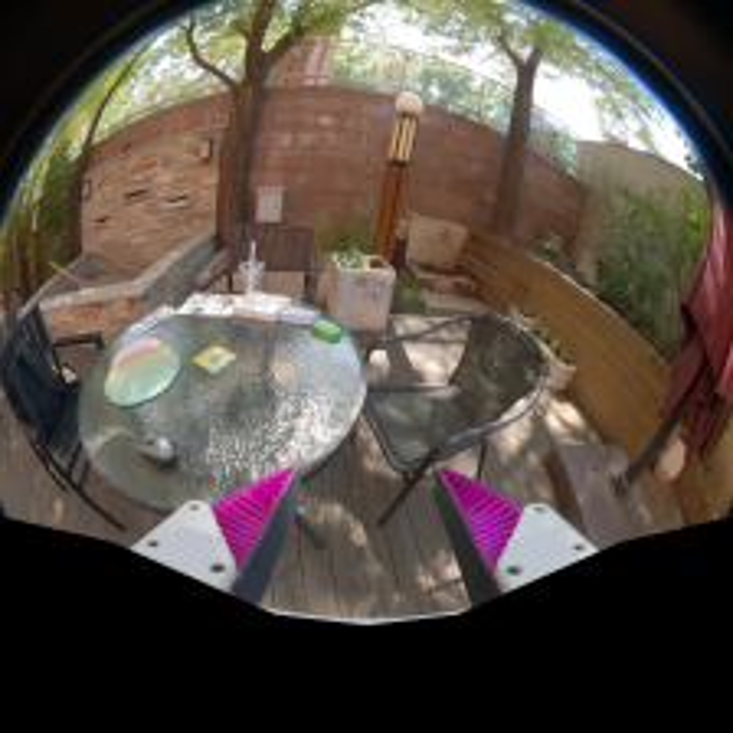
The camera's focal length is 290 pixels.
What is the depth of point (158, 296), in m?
1.729
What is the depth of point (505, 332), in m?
1.006
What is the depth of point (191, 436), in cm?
44.8
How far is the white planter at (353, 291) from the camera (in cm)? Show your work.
Actual size ≈ 47.0 cm
Edge pixels: (328, 291), (391, 291)
Size in the image = 391 - 328 = 63 px
Depth = focal length · actual size / size in the image = 290 · 47.0 / 63 = 216.3 cm
